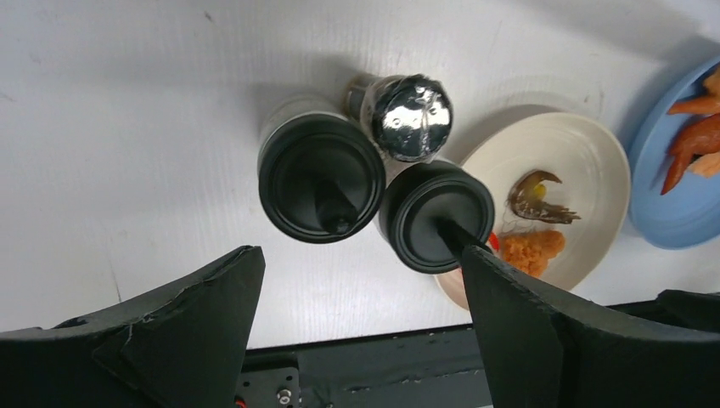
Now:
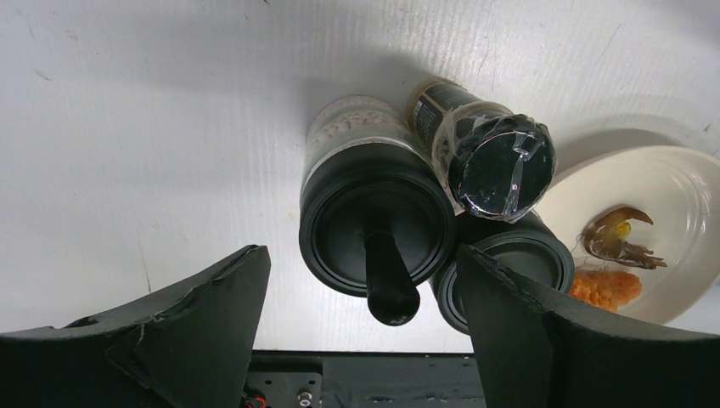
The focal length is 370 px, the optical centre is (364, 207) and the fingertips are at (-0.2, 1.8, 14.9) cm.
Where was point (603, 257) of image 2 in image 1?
[528, 216]
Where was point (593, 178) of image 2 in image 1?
[505, 147]
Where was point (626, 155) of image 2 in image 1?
[527, 123]
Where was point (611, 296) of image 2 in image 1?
[541, 249]
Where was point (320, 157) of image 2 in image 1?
[267, 138]
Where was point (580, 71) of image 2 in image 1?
[478, 60]
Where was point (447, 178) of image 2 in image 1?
[372, 134]
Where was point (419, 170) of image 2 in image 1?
[348, 126]
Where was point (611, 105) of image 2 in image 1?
[509, 86]
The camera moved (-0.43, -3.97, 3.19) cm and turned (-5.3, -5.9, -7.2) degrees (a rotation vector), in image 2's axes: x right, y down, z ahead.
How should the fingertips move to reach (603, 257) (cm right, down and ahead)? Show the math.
Same point in image 1: (528, 216)
Lens distortion: small
Without the rotation = (528, 216) rotated by (5.3, 5.9, 7.2) degrees = (575, 205)
Shift in y = 205 - 257 = -52 px
Pixels from centre = 205 - 207 = -2 px
Depth = (focal length * move down - pixels from centre * move ahead) / shift = (370 * (-3.97) - (-2) * 3.19) / (-52) = (-1468.9 - (-6.38)) / (-52) = -1462.52 / (-52) = 28.1 cm
Right of the camera = (x - centre x) * depth / focal length = (603 - 364) * 28.1 / 370 = 18.2 cm
Down from the camera = (y - centre y) * depth / focal length = (257 - 207) * 28.1 / 370 = 3.8 cm
From the fingertips = (right, down, depth) - fingertips = (18.2, 3.8, 28.1) - (-0.2, 1.8, 14.9) = (18.4, 2.0, 13.2) cm
Would the fingertips close on that exact spot? no
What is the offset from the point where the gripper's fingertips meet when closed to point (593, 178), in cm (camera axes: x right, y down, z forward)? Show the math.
Same point in image 1: (505, 147)
Lens distortion: small
Without the rotation = (505, 147) rotated by (5.3, 5.9, 7.2) degrees = (563, 130)
Shift in y = 130 - 178 = -48 px
Pixels from centre = 130 - 207 = -77 px
Depth = (focal length * move down - pixels from centre * move ahead) / shift = (370 * (-3.97) - (-77) * 3.19) / (-48) = (-1468.9 - (-245.63)) / (-48) = -1223.27 / (-48) = 25.5 cm
Right of the camera ≈ 16.0 cm
Down from the camera ≈ -2.1 cm
From the fingertips = (right, down, depth) - fingertips = (16.0, -2.1, 25.5) - (-0.2, 1.8, 14.9) = (16.2, -3.9, 10.6) cm
Would the fingertips close on that exact spot? no
